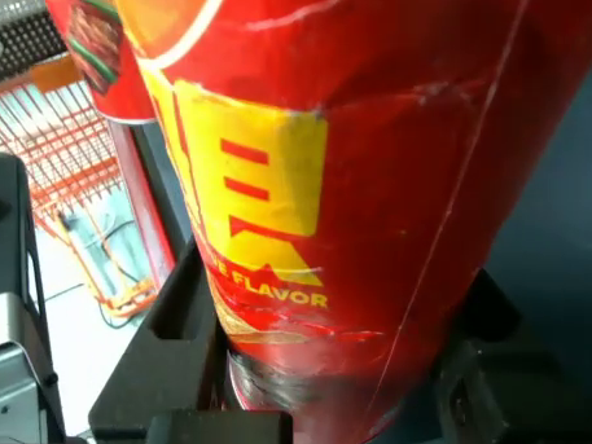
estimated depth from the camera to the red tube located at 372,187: 4.8 centimetres
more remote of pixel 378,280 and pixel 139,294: pixel 139,294
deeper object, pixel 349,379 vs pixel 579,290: pixel 579,290
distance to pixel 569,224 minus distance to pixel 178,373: 15.7 centimetres
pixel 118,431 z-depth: 6.5 centimetres
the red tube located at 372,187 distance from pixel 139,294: 124.0 centimetres
